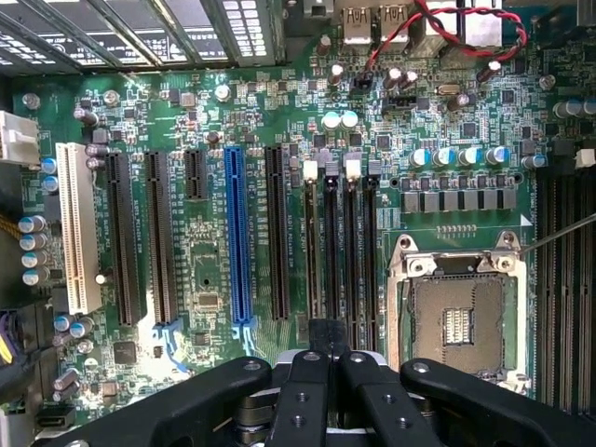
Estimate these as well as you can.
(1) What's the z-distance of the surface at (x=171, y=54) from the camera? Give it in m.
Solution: 0.192
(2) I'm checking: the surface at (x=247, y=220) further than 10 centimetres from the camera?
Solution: Yes.
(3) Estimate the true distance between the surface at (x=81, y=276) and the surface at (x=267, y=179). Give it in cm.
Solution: 10.7
